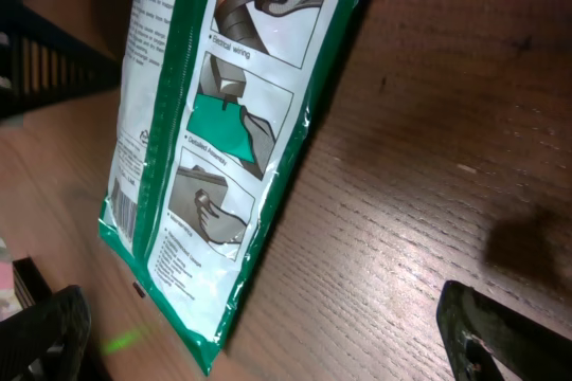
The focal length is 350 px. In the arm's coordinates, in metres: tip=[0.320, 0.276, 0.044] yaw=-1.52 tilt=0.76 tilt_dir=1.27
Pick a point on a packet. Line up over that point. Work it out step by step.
Packet: at (229, 58)
Going straight down, the gripper lands at: (351, 258)
Gap right in the picture ≈ -0.052 m
Gap up in the picture ≈ 0.078 m
Picture right, in the arm's axes = (cos(yaw), sin(yaw)) = (cos(-1.52), sin(-1.52)) = (0.051, -0.999)
Picture up, in the arm's axes = (-sin(yaw), cos(yaw)) = (0.999, 0.051)
Move = gap right × picture right + gap up × picture up = -0.052 × (0.051, -0.999) + 0.078 × (0.999, 0.051) = (0.075, 0.056) m
Target = tip + move = (0.320, 0.276) + (0.075, 0.056) = (0.395, 0.332) m
Length of the move = √(0.075² + 0.056²) = 0.094 m
Lined up to begin with (within 0.02 m)? 0.094 ≥ 0.02, so no
